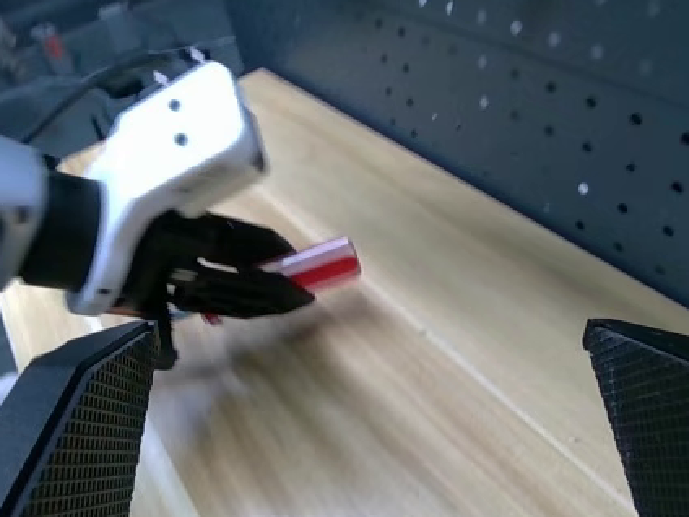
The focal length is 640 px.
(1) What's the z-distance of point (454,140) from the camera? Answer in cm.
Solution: It's 40.1 centimetres away.
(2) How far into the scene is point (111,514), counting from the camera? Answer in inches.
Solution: That's 3.1 inches.
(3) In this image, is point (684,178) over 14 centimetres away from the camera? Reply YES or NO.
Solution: YES.
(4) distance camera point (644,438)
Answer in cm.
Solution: Estimated at 8.9 centimetres.
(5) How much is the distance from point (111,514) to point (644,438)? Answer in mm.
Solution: Approximately 72 millimetres.
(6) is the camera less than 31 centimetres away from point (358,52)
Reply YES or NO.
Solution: NO.
